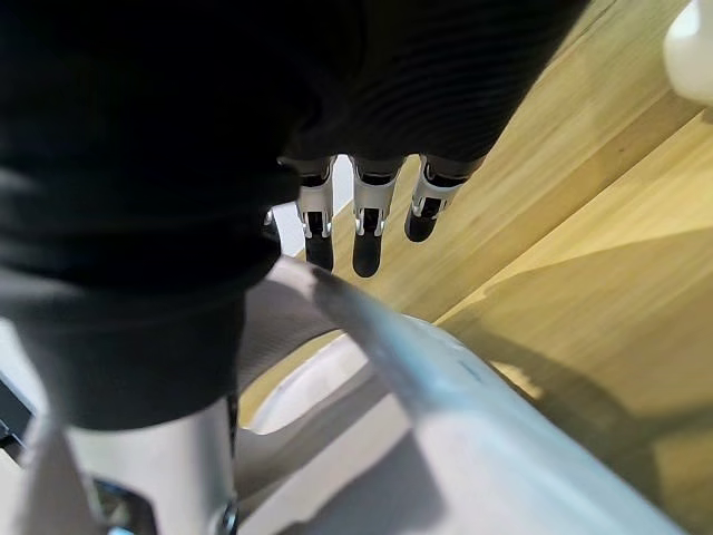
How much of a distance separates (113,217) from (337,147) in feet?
0.15

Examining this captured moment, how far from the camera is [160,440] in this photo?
0.182 ft

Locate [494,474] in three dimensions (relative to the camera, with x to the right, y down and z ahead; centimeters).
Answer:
(2.7, 3.6, 6.2)

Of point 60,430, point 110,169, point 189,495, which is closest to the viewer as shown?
point 110,169

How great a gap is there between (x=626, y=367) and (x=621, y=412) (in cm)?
1.1

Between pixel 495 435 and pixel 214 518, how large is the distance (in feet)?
0.19

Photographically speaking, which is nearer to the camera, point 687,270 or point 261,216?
point 261,216

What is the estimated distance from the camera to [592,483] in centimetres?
6.2

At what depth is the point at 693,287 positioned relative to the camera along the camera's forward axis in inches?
2.92

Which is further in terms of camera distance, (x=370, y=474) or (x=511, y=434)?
(x=370, y=474)

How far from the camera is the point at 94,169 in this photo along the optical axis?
0.122 ft

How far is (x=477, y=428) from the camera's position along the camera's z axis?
67 mm

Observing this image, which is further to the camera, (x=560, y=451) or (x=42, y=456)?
(x=42, y=456)

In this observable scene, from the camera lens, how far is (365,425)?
117 millimetres

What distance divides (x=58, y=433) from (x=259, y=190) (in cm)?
9.0

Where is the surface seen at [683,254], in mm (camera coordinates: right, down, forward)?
(83, -6, 82)

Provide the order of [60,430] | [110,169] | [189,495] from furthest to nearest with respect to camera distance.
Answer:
[60,430]
[189,495]
[110,169]

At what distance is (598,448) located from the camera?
0.07 m

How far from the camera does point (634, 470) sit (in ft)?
0.20

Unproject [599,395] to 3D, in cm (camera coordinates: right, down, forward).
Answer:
(5.5, 2.6, 7.4)

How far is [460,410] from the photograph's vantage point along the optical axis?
0.07 metres

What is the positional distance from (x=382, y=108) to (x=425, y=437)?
0.07 meters

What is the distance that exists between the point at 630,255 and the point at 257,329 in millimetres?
114
